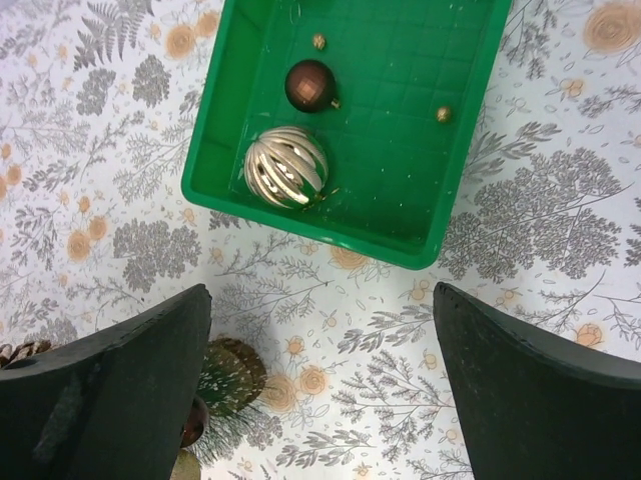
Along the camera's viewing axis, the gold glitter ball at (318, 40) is 38.2cm out.
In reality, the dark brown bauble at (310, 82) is 4.6cm wide.
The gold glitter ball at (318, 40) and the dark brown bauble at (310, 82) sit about 6.4cm from each other.
